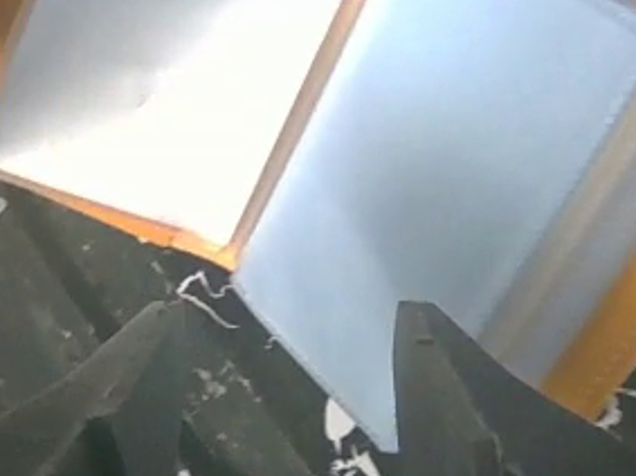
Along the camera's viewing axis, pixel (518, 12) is 16.4 centimetres out.
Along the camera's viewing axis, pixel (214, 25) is 19.4 centimetres out.
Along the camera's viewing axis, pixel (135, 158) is 20.9 centimetres out.
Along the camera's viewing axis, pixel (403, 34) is 18.0 centimetres out.
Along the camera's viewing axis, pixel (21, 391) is 29.5 centimetres out.
